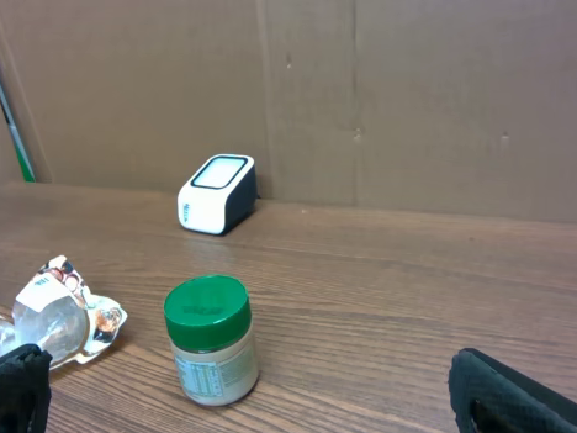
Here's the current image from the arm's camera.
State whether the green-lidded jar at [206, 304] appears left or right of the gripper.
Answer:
Left, that's it.
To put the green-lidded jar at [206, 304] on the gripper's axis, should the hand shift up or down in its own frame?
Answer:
It's down.
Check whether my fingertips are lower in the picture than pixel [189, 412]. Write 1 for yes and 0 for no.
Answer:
0.
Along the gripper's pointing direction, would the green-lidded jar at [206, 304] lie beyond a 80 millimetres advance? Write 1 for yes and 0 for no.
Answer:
1
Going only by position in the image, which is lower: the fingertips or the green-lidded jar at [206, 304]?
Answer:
The fingertips are lower in the image.
